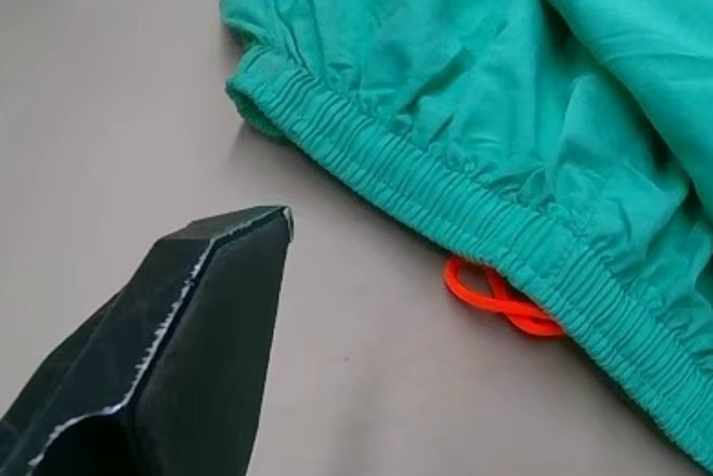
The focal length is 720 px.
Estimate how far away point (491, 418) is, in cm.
21.6
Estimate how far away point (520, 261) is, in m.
0.218
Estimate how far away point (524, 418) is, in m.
0.220
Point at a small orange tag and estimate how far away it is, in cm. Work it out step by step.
Position in the image: (496, 296)
Edge pixels: (444, 270), (562, 328)
Span in the image = sqrt((562 - 444)^2 + (328 - 270)^2) = 131 px
Actual span ≈ 4.1 cm
Distance from the camera = focal length * actual span / span in the image = 720 * 4.1 / 131 = 22.5 cm
